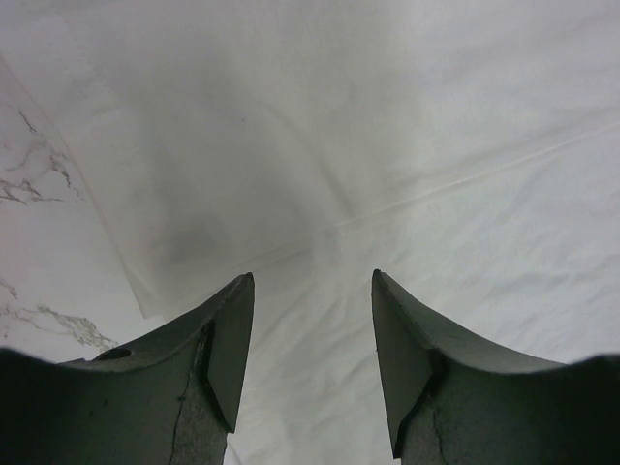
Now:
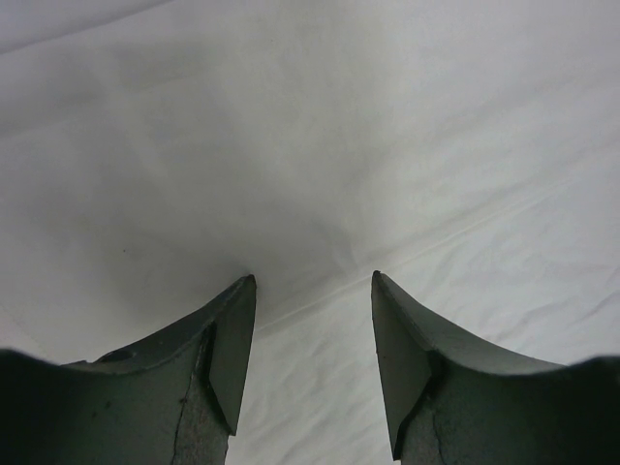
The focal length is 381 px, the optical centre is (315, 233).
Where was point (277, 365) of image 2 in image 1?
[355, 220]
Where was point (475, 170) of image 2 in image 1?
[576, 32]
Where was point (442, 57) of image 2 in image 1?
out of view
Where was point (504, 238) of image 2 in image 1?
[597, 122]
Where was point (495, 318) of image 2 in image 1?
[578, 218]
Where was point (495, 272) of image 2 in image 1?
[584, 161]
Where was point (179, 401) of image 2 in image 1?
on the gripper
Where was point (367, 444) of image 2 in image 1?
hidden
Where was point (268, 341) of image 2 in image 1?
[350, 189]
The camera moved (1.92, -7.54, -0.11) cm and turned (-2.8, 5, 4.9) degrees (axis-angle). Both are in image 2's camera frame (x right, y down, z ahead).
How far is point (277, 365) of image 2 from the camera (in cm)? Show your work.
Same point in image 1: (355, 220)
Lens distortion: small
Corrected for the turn = (355, 220) rotated by (2.8, -5, -4.9) degrees = (320, 199)
Disparity in y = 199 - 365 = -166 px
Pixels from centre = 199 - 233 = -34 px
Depth = (focal length · move down - pixels from centre · move ahead) / disparity = (381 · (-7.54) - (-34) · (-0.11)) / (-166) = (-2872.74 - 3.74) / (-166) = -2876.48 / (-166) = 17.3 cm
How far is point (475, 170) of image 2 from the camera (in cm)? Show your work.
Same point in image 1: (576, 32)
Lens distortion: small
Corrected for the turn = (576, 32) rotated by (2.8, -5, -4.9) degrees = (518, -1)
Disparity in y = -1 - 170 = -171 px
Pixels from centre = -1 - 233 = -234 px
Depth = (focal length · move down - pixels from centre · move ahead) / disparity = (381 · (-7.54) - (-234) · (-0.11)) / (-171) = (-2872.74 - 25.74) / (-171) = -2898.48 / (-171) = 17.0 cm
